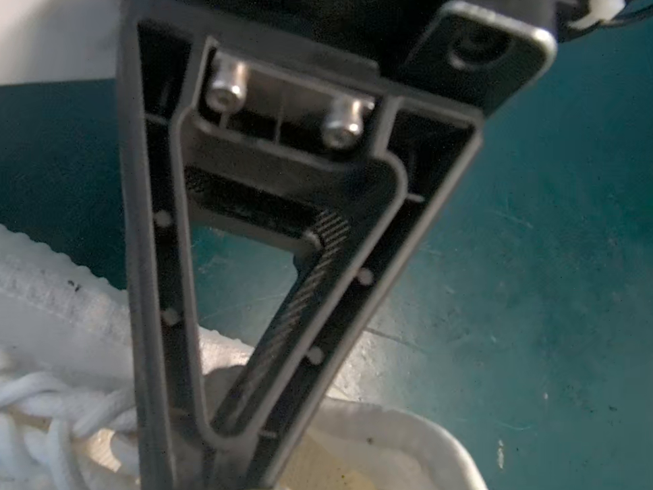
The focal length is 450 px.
**Depth reading at the point at (499, 370)?**
approx. 24.9 centimetres

**i need the depth for the point at (144, 221)**
approx. 7.0 centimetres

**Compute the depth of the point at (331, 295) in camera coordinates.**
approx. 8.1 centimetres

**Estimate how far from the lens the point at (420, 390) is.**
approx. 22.0 centimetres

**Does the camera see the point at (477, 433) at a greater distance than the point at (250, 379)? Return a boolean.**
true

**How far does the camera sit from the point at (291, 385)?**
approx. 8.0 centimetres

